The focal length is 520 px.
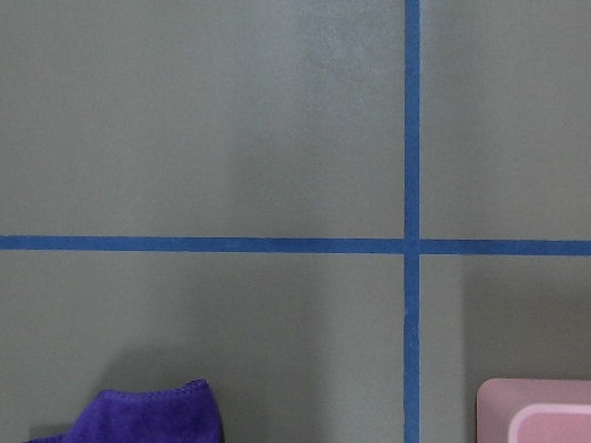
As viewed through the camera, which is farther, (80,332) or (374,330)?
(80,332)

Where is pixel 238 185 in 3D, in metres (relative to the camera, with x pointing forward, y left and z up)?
(0.362, 0.039, 0.025)

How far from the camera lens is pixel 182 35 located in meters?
0.375

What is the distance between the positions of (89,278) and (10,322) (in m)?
0.065

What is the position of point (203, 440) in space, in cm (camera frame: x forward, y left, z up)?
(32.8, 5.7, -13.7)

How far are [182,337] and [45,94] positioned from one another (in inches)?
7.92

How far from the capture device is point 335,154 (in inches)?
14.03

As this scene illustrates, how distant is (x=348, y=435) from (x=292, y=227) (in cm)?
14.2

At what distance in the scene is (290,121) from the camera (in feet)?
1.186

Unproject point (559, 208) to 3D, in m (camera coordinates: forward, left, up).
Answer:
(0.337, -0.173, 0.009)

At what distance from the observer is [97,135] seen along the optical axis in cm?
37.7

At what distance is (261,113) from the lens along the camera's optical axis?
14.34 inches

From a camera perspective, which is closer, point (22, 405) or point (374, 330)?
point (374, 330)

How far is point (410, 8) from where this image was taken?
358 millimetres

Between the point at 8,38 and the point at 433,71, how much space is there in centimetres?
30.8

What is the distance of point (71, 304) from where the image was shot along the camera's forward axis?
0.369 meters

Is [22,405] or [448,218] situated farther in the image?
[22,405]

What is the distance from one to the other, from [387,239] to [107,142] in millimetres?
207

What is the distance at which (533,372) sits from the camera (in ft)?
1.082

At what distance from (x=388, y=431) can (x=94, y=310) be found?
0.707ft

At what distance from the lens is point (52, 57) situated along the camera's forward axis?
385 millimetres
